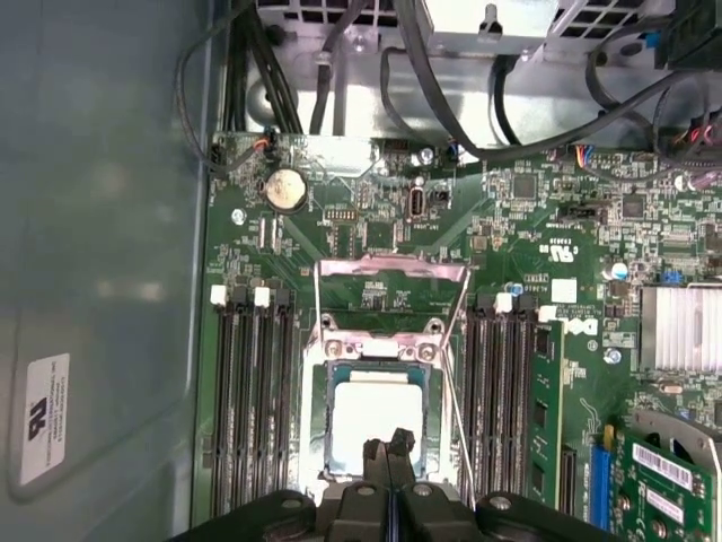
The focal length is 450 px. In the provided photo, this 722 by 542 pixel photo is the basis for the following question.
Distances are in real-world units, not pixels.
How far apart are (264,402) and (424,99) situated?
18.3cm

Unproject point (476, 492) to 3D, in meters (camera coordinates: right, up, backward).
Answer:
(0.059, -0.109, -0.225)

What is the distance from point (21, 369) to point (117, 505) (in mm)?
77

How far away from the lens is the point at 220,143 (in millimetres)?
229

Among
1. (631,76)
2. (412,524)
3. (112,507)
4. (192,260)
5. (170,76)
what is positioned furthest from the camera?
(631,76)

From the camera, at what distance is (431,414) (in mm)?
226

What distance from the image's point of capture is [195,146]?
0.20 metres

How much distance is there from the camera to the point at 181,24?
0.616ft

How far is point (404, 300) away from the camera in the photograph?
229mm

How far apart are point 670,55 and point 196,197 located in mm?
219

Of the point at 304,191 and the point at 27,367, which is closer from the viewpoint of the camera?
the point at 27,367

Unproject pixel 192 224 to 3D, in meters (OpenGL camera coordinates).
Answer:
(-0.081, 0.026, -0.215)

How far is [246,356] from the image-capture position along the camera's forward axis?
222 mm

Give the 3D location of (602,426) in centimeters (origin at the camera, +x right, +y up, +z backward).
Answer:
(12.6, -7.7, -22.9)

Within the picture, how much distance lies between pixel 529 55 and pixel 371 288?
15.7 centimetres

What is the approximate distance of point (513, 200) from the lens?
9.15 inches

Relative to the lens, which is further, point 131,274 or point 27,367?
point 131,274

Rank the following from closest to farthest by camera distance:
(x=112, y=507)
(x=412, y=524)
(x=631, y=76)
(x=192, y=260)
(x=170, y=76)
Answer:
1. (x=412, y=524)
2. (x=112, y=507)
3. (x=170, y=76)
4. (x=192, y=260)
5. (x=631, y=76)

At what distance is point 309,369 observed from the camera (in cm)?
22.5

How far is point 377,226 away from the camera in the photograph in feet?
0.76

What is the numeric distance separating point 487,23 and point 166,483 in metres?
0.23

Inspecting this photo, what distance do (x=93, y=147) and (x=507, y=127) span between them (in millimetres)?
194
